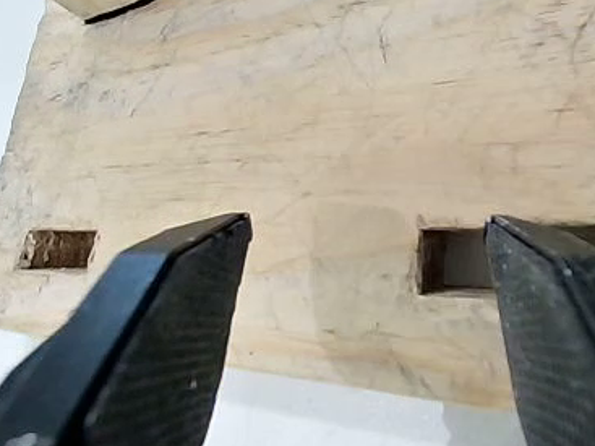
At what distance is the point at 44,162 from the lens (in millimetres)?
176

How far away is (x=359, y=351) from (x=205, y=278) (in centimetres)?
4.3

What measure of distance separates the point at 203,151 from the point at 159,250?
6.7 cm

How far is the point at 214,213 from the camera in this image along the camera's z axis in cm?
13.3

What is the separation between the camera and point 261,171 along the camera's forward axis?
0.127 metres

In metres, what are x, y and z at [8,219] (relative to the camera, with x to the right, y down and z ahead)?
(-0.094, -0.001, 0.181)

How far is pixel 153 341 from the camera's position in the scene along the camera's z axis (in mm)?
68

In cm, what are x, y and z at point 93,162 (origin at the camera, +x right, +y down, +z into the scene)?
(-6.1, -1.9, 16.2)

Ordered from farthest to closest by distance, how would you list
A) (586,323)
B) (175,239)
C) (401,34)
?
(401,34) → (175,239) → (586,323)

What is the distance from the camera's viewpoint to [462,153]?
9.9cm

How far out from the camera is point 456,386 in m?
0.093

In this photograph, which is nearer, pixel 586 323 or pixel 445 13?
pixel 586 323

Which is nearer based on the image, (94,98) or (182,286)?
(182,286)

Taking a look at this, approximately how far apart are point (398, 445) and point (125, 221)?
96 mm

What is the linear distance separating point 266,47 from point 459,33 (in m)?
0.062

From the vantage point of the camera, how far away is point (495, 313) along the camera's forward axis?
0.308 ft

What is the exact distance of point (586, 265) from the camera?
66mm

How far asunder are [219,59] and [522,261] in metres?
0.112

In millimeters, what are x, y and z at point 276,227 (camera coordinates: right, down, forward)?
(-5, 1, 123)

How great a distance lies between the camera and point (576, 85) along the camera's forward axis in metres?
0.087

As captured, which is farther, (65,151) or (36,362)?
(65,151)

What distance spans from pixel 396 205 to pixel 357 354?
0.112 feet

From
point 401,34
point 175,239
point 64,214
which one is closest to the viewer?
point 175,239
